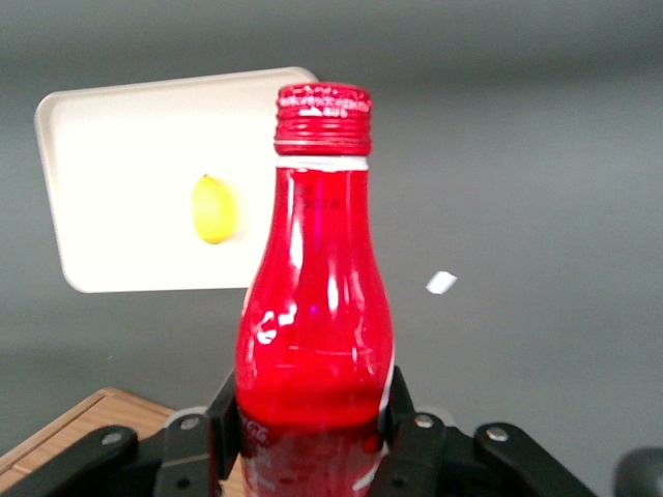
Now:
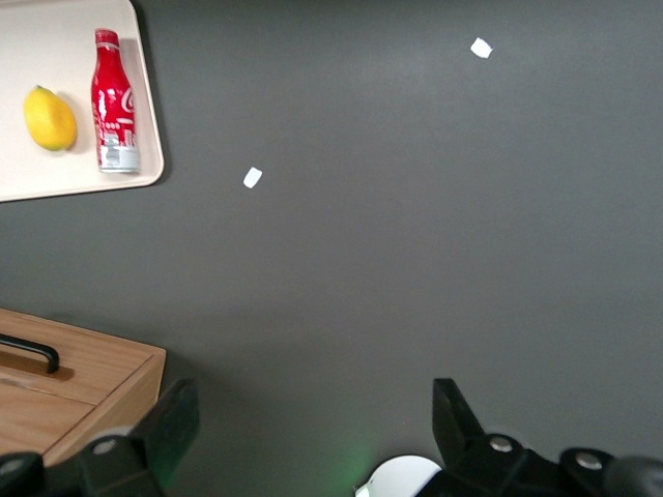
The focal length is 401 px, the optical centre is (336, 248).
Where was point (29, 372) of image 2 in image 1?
out of view
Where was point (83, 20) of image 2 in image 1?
[258, 94]
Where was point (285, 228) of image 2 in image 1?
[470, 343]
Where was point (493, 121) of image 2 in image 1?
out of view
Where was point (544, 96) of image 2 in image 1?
out of view
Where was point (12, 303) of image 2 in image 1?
[145, 399]
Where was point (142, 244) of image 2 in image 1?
hidden
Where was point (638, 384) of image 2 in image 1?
out of view
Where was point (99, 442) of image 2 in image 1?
on the gripper
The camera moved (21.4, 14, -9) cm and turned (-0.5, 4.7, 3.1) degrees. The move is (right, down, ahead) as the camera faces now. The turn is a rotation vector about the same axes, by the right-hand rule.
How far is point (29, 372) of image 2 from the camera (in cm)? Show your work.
Same point in image 1: out of view, so can't triangulate
Estimated depth: about 48.9 cm
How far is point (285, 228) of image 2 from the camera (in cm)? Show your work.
Same point in image 1: (470, 343)
Lens distortion: small
With the camera's turn undone = (470, 343) rotated by (0.5, -4.7, -3.1) degrees = (439, 331)
Disparity in x = 439 - 285 = 154 px
Pixels from centre = 439 - 336 = 103 px
Depth = (focal length * move right - pixels from centre * move ahead) / disparity = (401 * 21.4 - 103 * (-9)) / 154 = (8581.4 - (-927)) / 154 = 9508.4 / 154 = 61.7 cm
